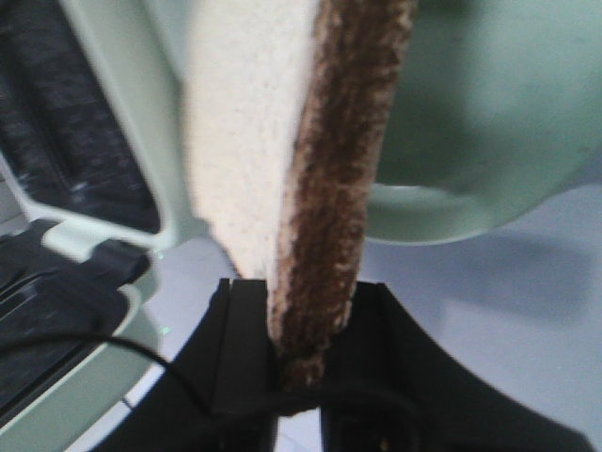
Comparing the spot at pixel (412,285) and the spot at pixel (177,374), the smaller distance from the camera belongs to the spot at pixel (177,374).
The camera sees the spot at pixel (501,110) at a depth of 5.5 in.
In the depth comparison of the spot at pixel (499,41) and the spot at pixel (139,44), the closer one is the spot at pixel (499,41).
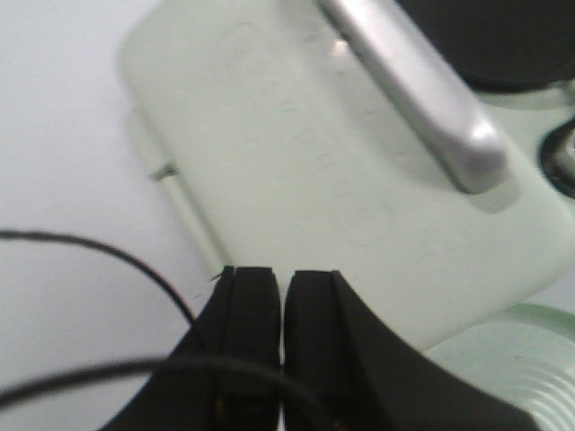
Comparing the spot at pixel (472,365) and the spot at pixel (134,305), the smaller distance from the camera belongs to the spot at pixel (472,365).
The camera sees the spot at pixel (397,373) at a depth of 2.8 in.
In the depth comparison of the spot at pixel (274,78) and the spot at pixel (439,213), the closer one is the spot at pixel (439,213).
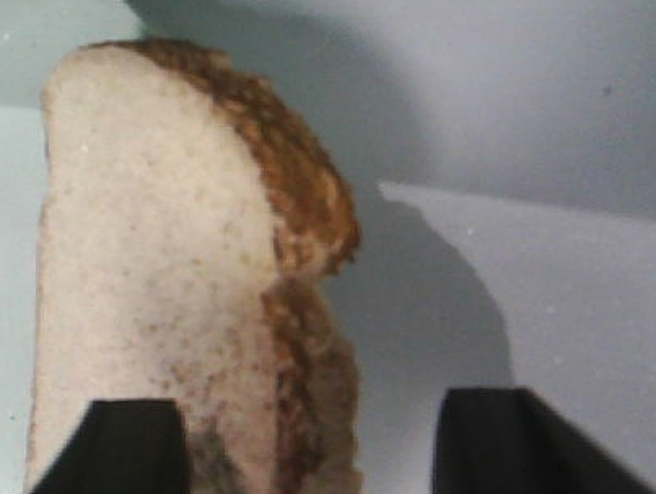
Comparing the spot at pixel (49,64) and the spot at pixel (215,408), the smaller distance from the camera belongs to the spot at pixel (215,408).
The camera sees the spot at pixel (598,103) at a depth of 4.7 in.
